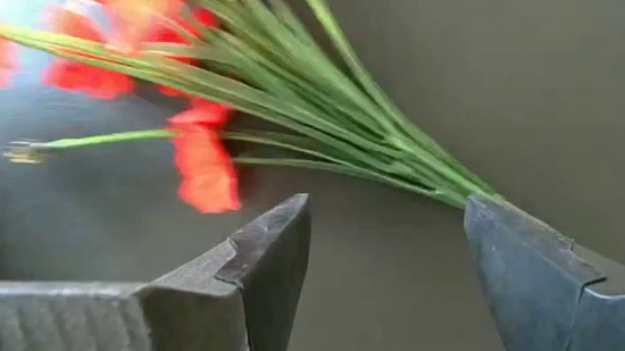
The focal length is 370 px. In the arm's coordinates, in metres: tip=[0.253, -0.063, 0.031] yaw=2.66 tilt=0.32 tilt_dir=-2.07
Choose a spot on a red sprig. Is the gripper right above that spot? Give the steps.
Red sprig: pixel (277, 90)
Where the gripper would land: (384, 193)
Gap right in the image ≈ -0.040 m
Gap up in the image ≈ 0.041 m
Image right, in the arm's axes = (cos(yaw), sin(yaw)) = (cos(2.66), sin(2.66)) = (-0.886, 0.463)
Image up, in the arm's axes = (-sin(yaw), cos(yaw)) = (-0.463, -0.886)
Move = gap right · image right + gap up · image up = -0.040 · (-0.886, 0.463) + 0.041 · (-0.463, -0.886) = (0.016, -0.055) m
Goal = tip + move = (0.253, -0.063) + (0.016, -0.055) = (0.269, -0.118) m
Distance to move = √(0.016² + (-0.055)²) = 0.057 m
Lined up (within 0.02 m)? 0.057 ≥ 0.02, so no
